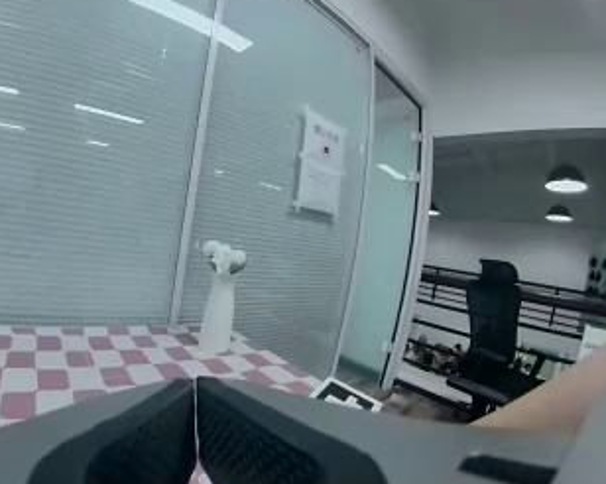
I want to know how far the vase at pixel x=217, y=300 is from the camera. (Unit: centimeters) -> roughly 80.5 centimeters
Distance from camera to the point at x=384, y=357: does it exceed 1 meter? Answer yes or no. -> yes
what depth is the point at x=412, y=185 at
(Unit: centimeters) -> roughly 247.5 centimeters
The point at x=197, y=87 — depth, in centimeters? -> roughly 91.4 centimeters
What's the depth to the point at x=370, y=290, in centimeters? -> roughly 210.9 centimeters
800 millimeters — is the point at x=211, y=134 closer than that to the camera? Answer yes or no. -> no
